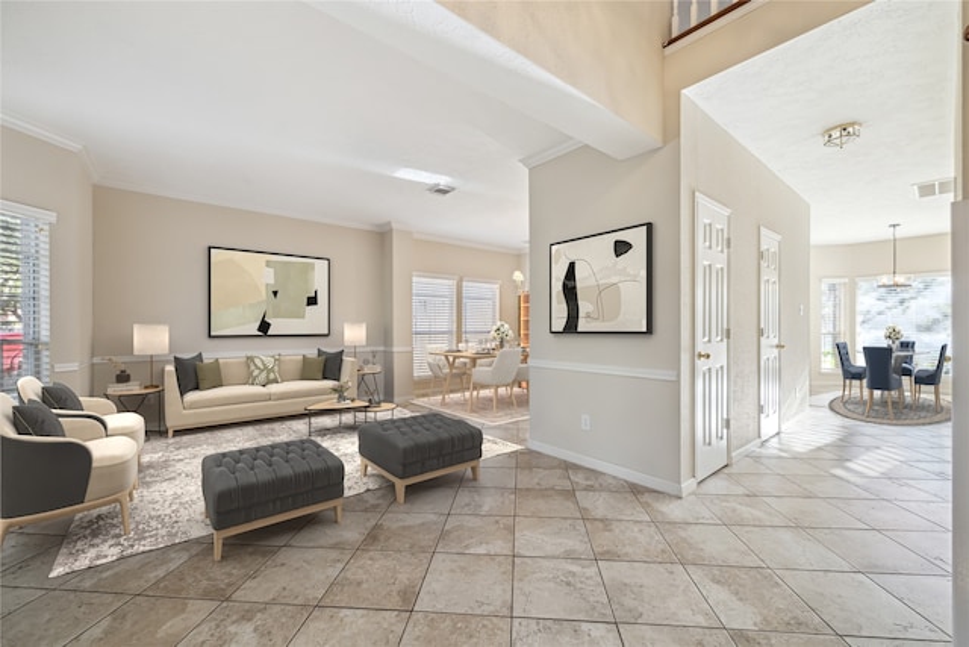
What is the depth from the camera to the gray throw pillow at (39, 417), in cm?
240.4
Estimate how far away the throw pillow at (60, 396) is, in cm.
312.7
